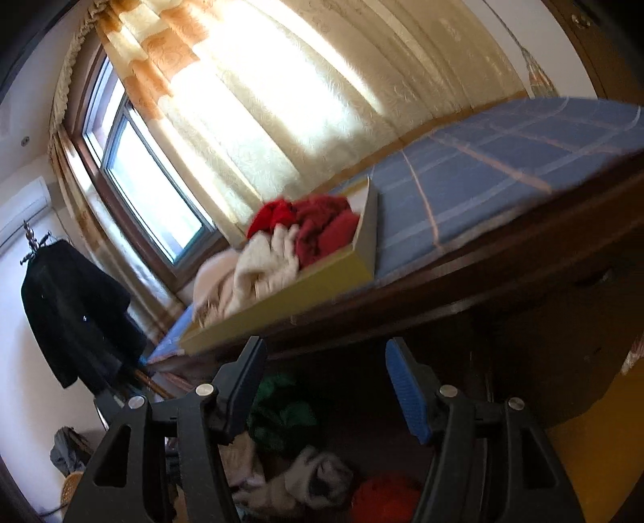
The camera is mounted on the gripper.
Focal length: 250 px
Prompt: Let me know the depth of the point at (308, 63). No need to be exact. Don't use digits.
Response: forty-seven centimetres

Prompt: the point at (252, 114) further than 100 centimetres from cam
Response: no

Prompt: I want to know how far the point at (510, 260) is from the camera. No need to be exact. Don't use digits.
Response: twelve centimetres

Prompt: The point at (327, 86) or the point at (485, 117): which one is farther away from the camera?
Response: the point at (327, 86)

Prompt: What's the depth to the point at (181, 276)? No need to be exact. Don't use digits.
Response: one hundred thirty-four centimetres

